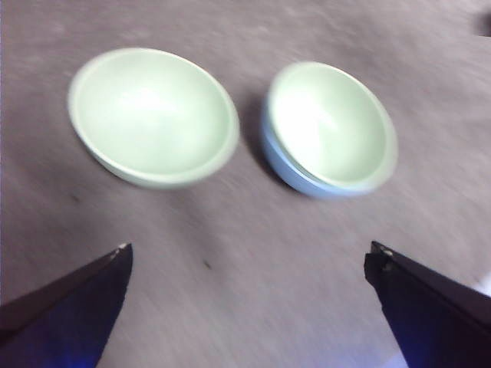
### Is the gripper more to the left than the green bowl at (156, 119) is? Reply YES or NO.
NO.

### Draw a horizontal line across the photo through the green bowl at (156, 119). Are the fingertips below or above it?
Below.

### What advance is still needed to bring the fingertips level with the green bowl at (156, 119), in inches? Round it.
Approx. 10in.

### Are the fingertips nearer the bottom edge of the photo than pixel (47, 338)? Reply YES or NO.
NO.

